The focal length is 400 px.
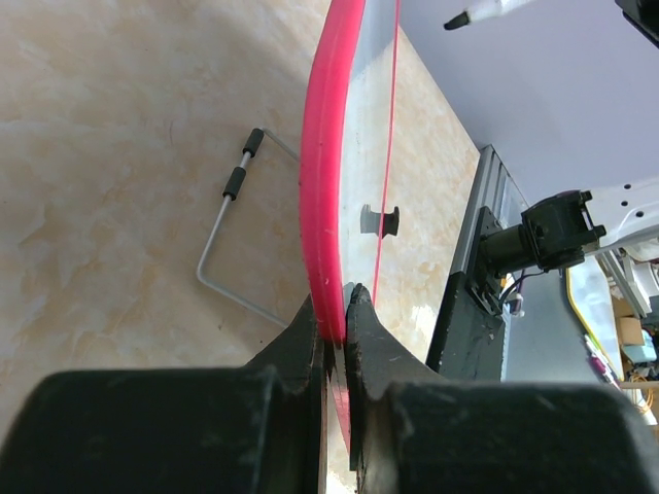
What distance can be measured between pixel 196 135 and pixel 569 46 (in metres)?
0.649

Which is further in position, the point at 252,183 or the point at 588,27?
the point at 588,27

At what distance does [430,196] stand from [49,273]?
0.442 m

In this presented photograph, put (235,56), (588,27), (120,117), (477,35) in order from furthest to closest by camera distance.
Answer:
(477,35)
(588,27)
(235,56)
(120,117)

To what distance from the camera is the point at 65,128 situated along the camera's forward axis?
0.221 m

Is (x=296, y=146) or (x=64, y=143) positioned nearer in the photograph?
(x=64, y=143)

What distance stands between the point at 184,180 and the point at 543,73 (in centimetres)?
66.9

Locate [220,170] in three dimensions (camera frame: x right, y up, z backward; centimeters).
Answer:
(-8.2, 5.6, -29.0)

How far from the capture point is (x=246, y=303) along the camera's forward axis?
0.272m

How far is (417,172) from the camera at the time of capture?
1.737 feet

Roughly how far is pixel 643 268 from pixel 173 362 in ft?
5.607

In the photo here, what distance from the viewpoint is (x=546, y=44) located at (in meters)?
0.655

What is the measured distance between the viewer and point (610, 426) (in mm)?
31

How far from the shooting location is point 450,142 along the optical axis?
0.650 metres

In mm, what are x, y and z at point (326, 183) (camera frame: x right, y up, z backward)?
(-1, 11, -67)

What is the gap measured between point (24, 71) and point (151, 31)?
3.79 inches

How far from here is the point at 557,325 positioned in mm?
748

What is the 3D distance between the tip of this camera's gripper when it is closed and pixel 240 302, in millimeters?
136

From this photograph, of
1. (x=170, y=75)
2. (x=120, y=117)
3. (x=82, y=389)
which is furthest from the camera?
(x=170, y=75)

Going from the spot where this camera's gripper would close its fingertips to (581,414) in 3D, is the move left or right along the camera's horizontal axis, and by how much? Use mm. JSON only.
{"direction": "right", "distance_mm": 19}

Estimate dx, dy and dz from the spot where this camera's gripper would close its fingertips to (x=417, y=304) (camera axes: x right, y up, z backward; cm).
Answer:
(8.9, -4.2, -28.6)

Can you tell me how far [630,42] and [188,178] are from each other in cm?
70.4

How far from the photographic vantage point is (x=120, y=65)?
0.256 metres

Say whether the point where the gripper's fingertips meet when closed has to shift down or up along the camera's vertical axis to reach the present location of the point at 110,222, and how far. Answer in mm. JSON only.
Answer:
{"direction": "up", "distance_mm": 33}

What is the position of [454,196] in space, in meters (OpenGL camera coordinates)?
(0.178, 0.077, -0.596)

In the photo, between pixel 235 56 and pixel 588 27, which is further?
pixel 588 27

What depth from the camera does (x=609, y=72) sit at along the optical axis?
25.42 inches
